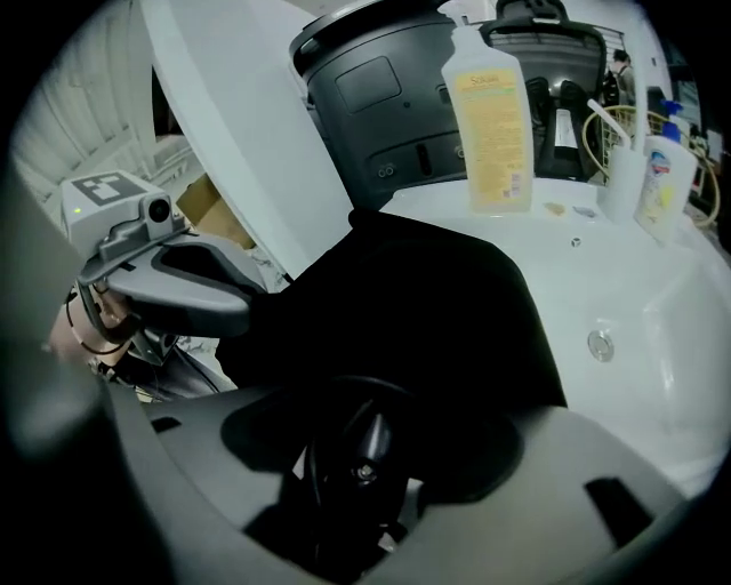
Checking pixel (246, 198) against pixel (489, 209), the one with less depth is pixel (489, 209).
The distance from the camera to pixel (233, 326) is 0.074 m.
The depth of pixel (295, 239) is 0.406 m.
